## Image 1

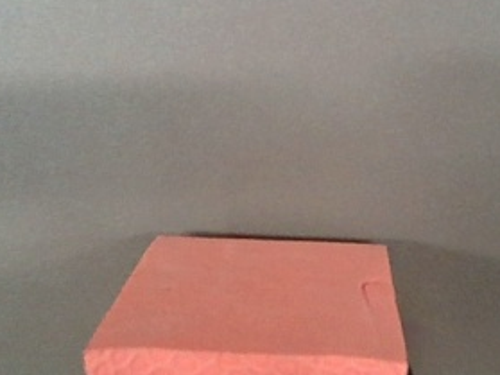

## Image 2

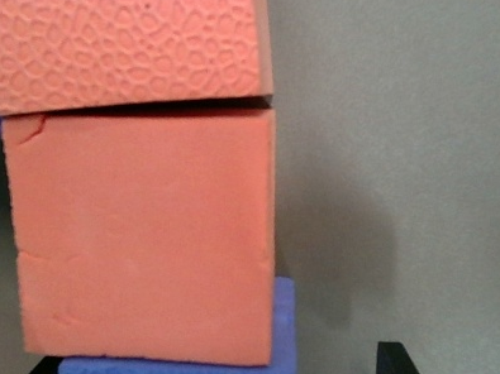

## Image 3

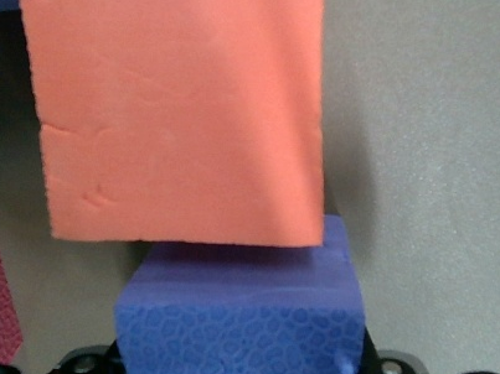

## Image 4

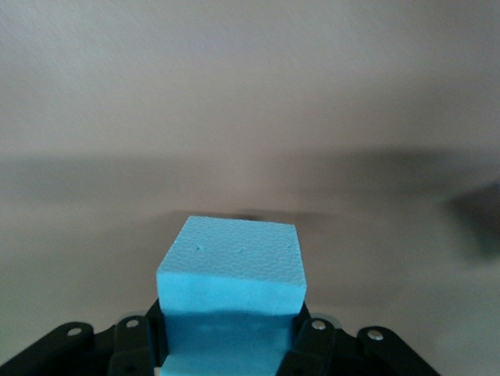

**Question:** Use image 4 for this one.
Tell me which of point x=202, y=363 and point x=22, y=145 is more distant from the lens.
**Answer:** Point x=22, y=145

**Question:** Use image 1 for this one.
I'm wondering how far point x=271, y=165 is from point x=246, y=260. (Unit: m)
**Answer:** 0.03 m

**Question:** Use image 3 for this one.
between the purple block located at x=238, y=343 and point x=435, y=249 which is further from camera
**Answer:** Point x=435, y=249

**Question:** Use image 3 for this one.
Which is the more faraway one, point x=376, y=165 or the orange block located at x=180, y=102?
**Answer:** Point x=376, y=165

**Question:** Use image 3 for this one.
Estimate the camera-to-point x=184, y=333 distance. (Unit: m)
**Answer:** 0.12 m

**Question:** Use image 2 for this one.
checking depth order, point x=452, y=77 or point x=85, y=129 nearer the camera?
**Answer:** Point x=85, y=129

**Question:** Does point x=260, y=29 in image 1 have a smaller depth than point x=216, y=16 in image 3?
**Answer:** No

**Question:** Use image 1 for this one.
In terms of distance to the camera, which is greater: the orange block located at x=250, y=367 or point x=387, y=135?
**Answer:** Point x=387, y=135

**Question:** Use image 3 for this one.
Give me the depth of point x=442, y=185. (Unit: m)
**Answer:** 0.16 m

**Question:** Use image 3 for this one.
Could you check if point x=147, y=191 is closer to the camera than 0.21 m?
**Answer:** Yes

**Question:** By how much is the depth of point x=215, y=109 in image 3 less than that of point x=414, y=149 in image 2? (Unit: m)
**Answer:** 0.06 m

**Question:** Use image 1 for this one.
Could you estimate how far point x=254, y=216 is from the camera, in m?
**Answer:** 0.19 m

